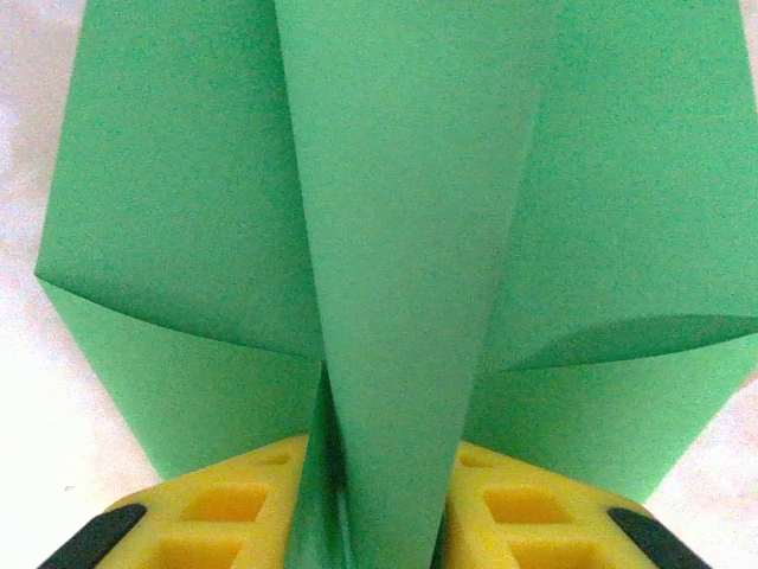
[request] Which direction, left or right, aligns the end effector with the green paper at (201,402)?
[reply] left
